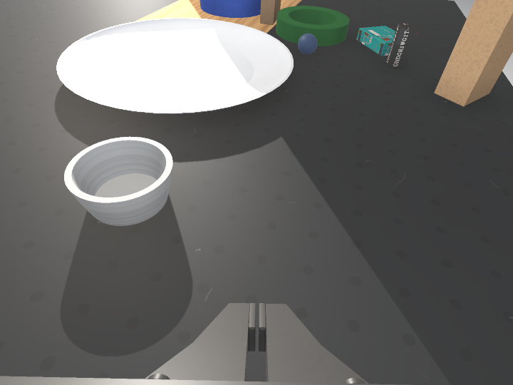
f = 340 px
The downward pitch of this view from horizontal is 44°.
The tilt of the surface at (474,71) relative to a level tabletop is 90°.
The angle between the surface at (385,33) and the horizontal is 0°.
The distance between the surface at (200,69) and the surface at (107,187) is 22 cm.
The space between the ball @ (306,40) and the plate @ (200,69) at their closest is 3 cm.
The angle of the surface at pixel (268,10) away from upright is 0°.
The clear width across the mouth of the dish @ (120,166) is 6 cm.
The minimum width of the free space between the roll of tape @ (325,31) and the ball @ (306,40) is 2 cm.
